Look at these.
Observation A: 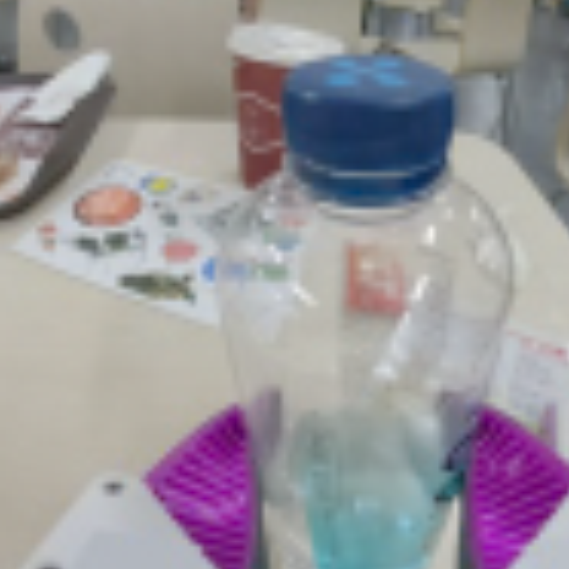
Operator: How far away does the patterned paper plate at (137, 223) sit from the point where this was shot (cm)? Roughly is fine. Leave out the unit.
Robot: 40
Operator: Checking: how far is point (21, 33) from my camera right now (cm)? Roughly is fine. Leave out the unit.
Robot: 64
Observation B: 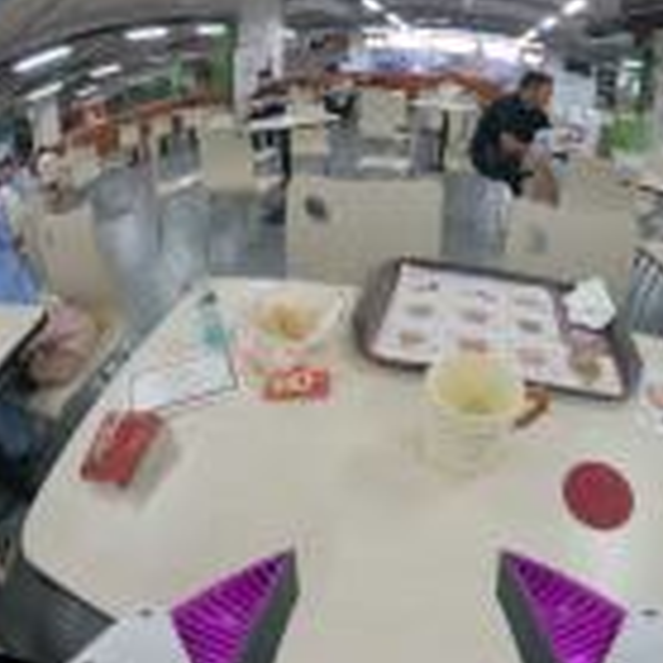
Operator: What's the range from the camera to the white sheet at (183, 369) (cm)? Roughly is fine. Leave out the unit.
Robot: 57
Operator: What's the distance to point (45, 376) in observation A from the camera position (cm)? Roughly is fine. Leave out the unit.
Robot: 29
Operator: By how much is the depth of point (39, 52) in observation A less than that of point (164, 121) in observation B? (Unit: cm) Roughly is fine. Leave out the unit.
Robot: 513
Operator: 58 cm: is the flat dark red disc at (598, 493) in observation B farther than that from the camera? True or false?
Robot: False.
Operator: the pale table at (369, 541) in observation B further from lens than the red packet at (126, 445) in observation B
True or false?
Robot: False.
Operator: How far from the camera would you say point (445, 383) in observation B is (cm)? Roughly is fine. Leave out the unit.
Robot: 41
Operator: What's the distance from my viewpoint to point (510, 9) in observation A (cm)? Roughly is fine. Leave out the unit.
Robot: 156
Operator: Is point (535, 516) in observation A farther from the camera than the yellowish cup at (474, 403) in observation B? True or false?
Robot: False.
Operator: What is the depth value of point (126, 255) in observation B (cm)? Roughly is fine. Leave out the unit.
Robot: 309
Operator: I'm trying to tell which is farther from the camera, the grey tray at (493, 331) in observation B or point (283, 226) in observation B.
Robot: point (283, 226) in observation B
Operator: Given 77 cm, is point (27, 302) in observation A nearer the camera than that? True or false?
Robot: True.
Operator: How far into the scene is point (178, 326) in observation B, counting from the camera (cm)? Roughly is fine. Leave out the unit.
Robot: 66
